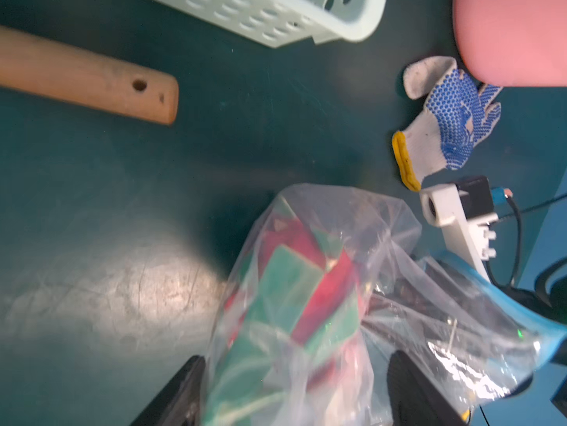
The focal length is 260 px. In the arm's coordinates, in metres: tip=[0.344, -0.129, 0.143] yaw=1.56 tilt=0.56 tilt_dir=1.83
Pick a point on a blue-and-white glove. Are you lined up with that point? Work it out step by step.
Blue-and-white glove: pixel (455, 122)
Spot straight below the gripper: (208, 226)
Gap right in the picture: about 0.239 m
Gap up in the picture: about 0.066 m
Picture right, in the arm's axes = (cos(yaw), sin(yaw)) = (cos(1.56), sin(1.56)) = (0.011, 1.000)
Picture up, in the arm's axes = (-sin(yaw), cos(yaw)) = (-1.000, 0.011)
Move = gap right * picture right + gap up * picture up = 0.239 * (0.011, 1.000) + 0.066 * (-1.000, 0.011) = (-0.063, 0.240) m
New position = tip + move = (0.344, -0.129) + (-0.063, 0.240) = (0.281, 0.111) m
Length of the move = sqrt((-0.063)^2 + 0.240^2) = 0.248 m
Lined up (within 0.02 m)? 0.248 >= 0.02, so no
